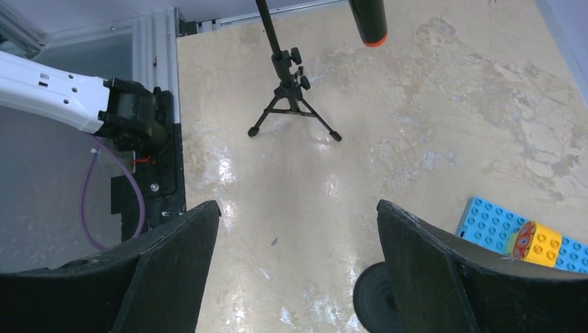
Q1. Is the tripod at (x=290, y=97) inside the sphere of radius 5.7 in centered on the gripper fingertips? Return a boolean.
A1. false

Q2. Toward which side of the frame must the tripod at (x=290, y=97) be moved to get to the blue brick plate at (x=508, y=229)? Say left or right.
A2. right

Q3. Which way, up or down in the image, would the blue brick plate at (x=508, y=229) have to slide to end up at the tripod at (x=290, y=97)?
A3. up

